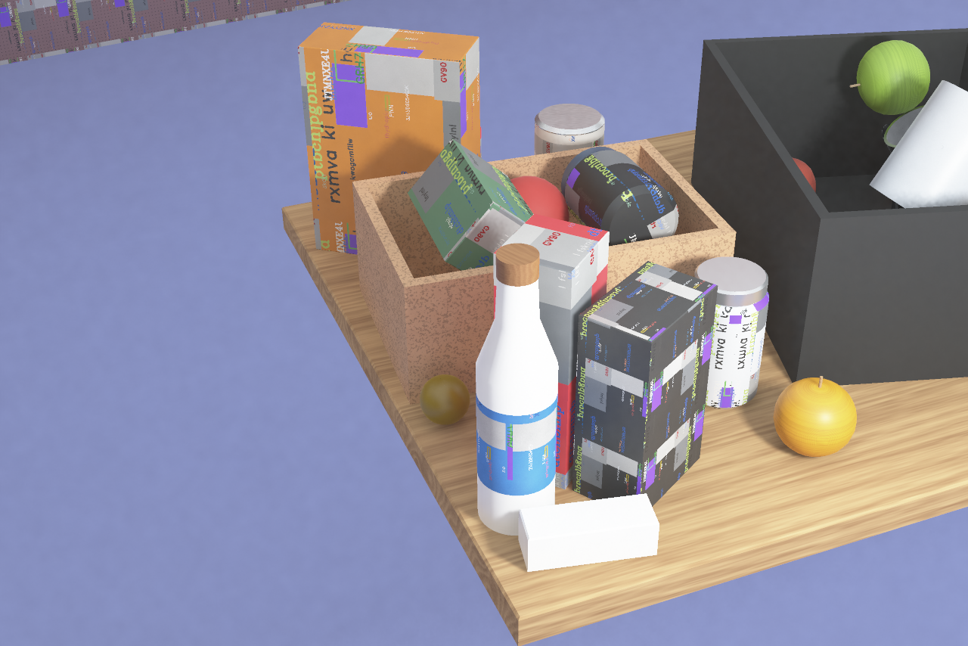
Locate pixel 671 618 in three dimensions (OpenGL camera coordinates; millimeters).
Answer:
(301, -476, -2092)

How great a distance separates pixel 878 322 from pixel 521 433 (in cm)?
36.9

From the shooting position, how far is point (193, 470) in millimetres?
2414

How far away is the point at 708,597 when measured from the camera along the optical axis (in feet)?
6.985

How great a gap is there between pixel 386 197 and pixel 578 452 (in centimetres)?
35.5

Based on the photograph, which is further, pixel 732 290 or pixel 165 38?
pixel 165 38

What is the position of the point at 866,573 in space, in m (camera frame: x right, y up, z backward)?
(0.640, -0.418, -2.174)

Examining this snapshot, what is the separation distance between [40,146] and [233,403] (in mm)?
1395

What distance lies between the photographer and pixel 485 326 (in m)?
1.112

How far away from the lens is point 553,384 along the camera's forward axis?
932mm

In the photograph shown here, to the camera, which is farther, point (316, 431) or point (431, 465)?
point (316, 431)

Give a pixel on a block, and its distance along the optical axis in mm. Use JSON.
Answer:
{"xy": [587, 532], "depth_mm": 947}

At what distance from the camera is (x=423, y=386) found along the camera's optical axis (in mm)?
1097

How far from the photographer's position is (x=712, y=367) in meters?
1.096

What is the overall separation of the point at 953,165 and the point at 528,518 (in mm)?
525

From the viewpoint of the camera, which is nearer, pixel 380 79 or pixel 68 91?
pixel 380 79

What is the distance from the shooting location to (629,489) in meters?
0.993

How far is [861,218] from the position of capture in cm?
105.8
